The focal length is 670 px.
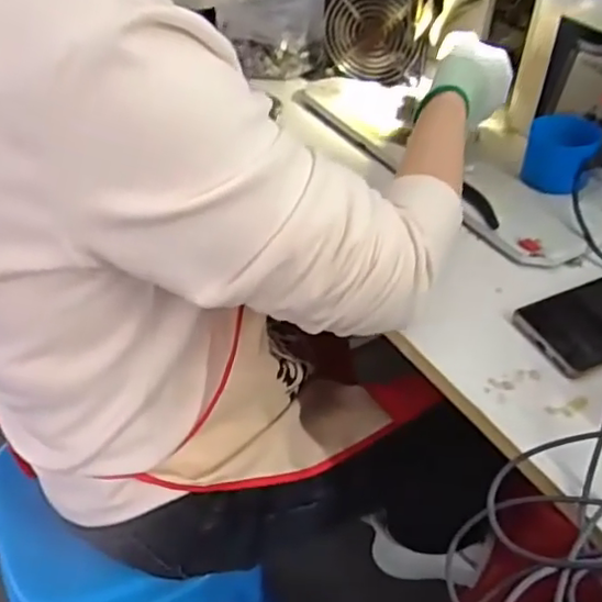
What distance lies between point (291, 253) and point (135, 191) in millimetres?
98

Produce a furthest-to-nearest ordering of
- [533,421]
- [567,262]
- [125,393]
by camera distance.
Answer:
[567,262] → [125,393] → [533,421]

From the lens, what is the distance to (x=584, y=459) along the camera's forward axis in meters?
0.417

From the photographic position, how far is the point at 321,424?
0.679 meters

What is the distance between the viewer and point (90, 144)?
35.0cm

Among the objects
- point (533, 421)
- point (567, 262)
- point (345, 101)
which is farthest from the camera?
point (345, 101)

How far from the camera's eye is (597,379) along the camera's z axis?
476mm

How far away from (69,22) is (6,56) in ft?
0.120

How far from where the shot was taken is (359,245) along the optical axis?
1.393ft

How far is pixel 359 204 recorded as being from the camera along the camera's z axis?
42.9cm

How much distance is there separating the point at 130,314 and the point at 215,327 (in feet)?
0.350

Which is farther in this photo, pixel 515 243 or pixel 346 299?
pixel 515 243

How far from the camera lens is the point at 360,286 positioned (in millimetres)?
434

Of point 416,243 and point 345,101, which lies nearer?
point 416,243

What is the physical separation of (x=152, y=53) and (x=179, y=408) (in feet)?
0.989

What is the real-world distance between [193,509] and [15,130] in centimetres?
39.5

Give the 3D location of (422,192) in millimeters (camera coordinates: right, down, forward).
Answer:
(86, -76, 482)

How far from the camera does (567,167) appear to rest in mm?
626

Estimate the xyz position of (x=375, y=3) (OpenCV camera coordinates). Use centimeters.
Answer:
(8.2, -32.8, 77.3)

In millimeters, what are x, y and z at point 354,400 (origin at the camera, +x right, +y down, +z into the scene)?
(56, 105, 699)

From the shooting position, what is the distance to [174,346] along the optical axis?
517mm

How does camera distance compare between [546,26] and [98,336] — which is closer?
[98,336]

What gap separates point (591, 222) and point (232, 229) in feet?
1.220
